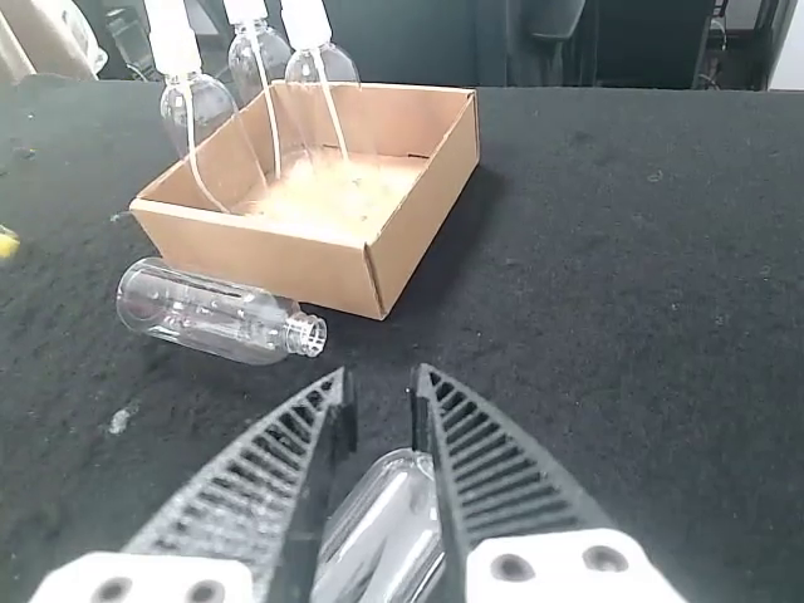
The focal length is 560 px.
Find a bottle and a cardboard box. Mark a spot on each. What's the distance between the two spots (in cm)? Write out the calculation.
Bottle: at (239, 323), depth ≈ 26.0 cm
Cardboard box: at (310, 256), depth ≈ 26.4 cm
Offset across the image ≈ 4.5 cm
Depth offset = 26.4 − 26.0 = 0.4 cm
Total distance = √(offset across the image² + depth offset²) = √(4.5² + 0.4²) = 4.5 cm
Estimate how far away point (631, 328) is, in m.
0.25
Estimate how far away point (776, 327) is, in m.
0.24
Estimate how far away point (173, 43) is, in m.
0.28
